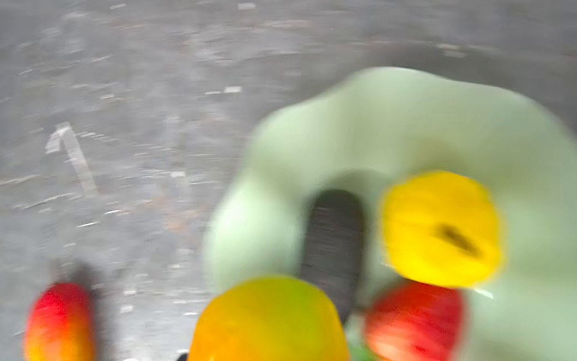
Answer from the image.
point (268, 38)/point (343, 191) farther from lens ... point (268, 38)
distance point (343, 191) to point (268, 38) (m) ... 0.136
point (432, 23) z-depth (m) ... 0.285
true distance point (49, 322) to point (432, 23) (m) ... 0.350
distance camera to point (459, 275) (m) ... 0.206
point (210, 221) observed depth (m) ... 0.286
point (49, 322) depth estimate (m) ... 0.255
